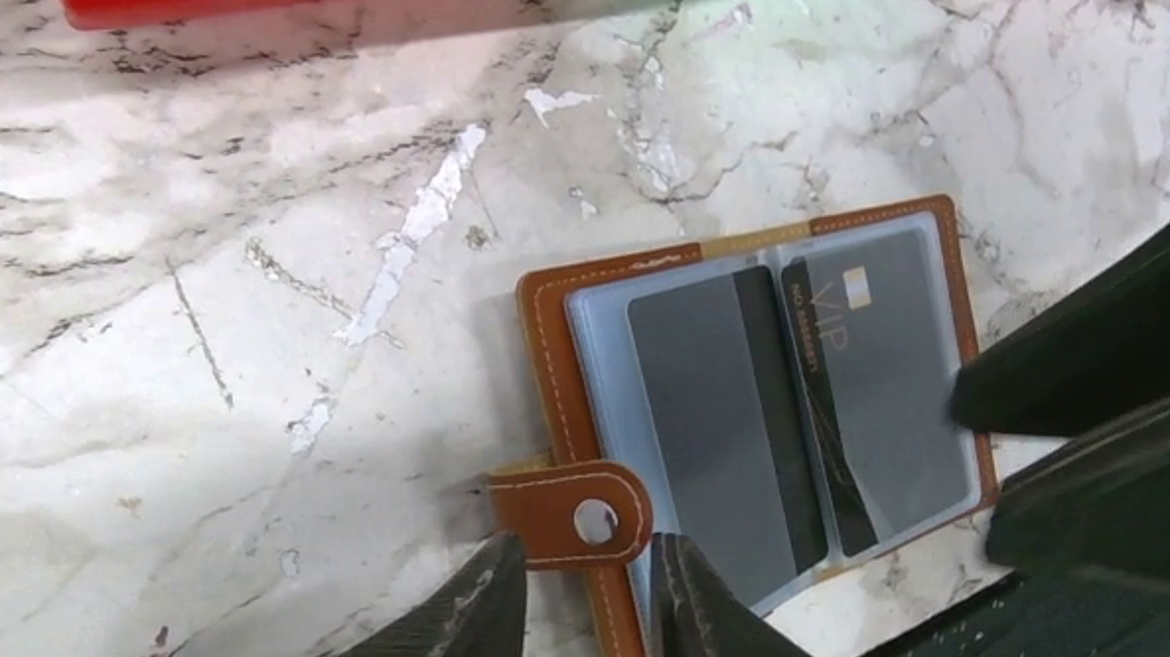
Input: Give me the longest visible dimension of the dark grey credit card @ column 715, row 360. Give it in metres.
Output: Best guess, 0.085 metres.
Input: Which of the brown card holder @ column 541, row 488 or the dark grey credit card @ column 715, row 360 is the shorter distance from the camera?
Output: The brown card holder is in front.
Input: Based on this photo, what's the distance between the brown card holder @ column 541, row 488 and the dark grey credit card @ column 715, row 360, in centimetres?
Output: My estimate is 6.3 centimetres.
